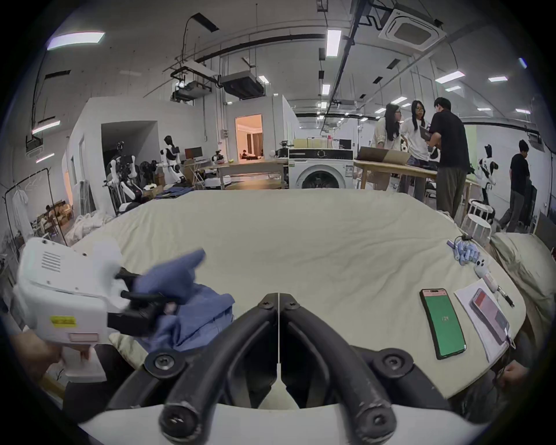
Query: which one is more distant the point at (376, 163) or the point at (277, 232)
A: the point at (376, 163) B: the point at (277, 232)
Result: A
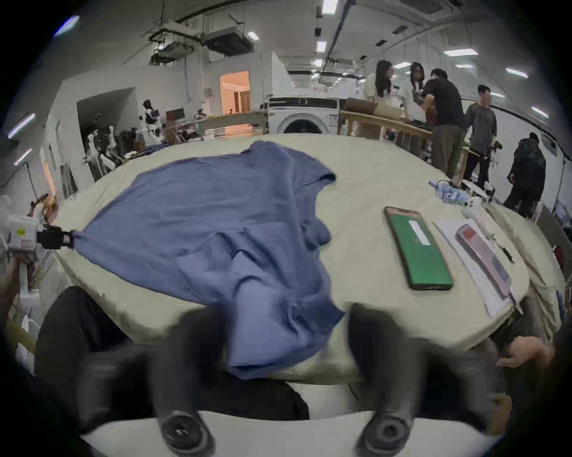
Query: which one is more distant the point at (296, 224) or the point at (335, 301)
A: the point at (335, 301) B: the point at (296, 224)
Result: B
